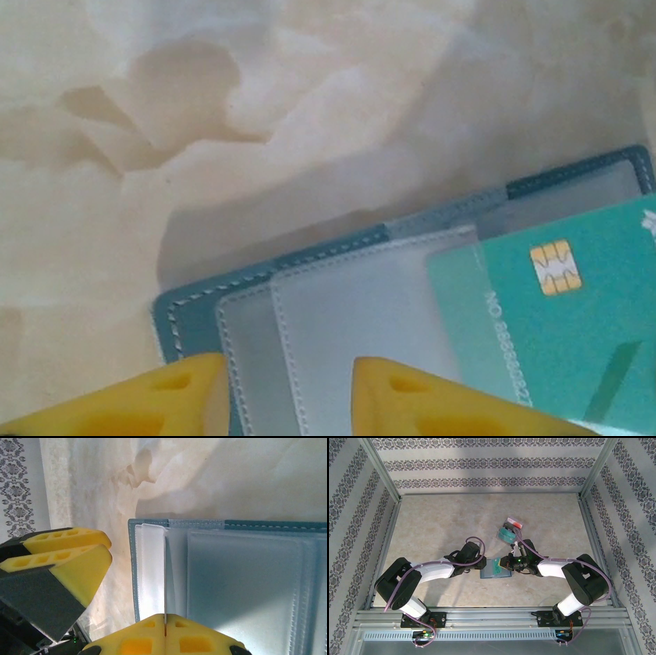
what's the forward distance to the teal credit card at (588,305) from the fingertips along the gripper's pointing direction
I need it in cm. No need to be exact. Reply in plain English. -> Approximately 3 cm.
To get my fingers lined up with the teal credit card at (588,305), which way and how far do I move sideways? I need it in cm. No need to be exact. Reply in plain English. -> Probably 7 cm right.
